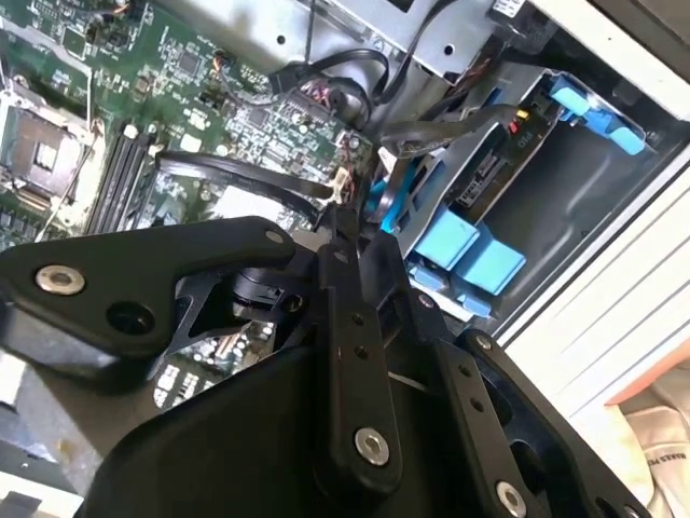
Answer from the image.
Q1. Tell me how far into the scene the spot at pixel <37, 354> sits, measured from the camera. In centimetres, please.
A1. That's 6 centimetres.

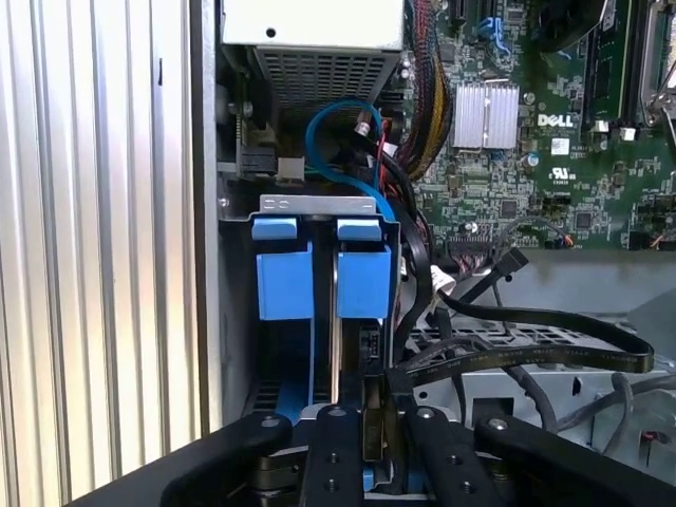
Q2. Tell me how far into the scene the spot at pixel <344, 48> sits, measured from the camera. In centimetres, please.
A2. That's 14 centimetres.

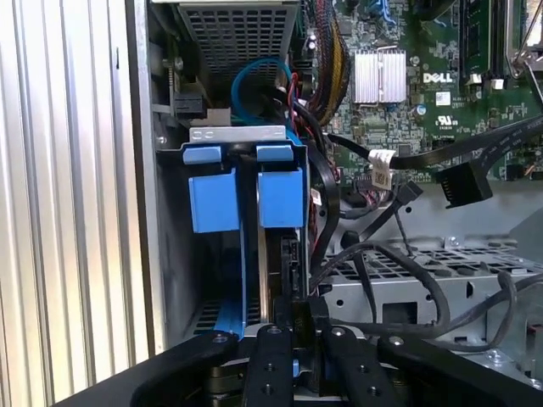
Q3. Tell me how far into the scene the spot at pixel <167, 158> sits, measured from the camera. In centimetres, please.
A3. That's 16 centimetres.

